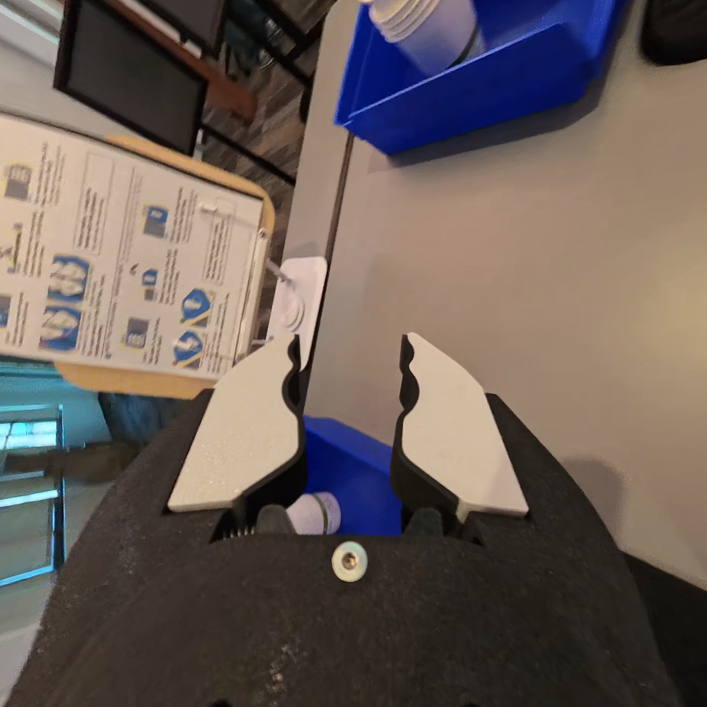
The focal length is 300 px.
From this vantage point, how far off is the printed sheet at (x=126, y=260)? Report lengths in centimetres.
39.8

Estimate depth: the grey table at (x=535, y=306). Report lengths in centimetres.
31.0

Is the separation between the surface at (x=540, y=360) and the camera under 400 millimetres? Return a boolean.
True

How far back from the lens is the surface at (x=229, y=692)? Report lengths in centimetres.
3.7

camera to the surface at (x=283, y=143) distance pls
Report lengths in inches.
86.7

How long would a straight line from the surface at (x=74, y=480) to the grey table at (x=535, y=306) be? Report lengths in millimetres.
6061

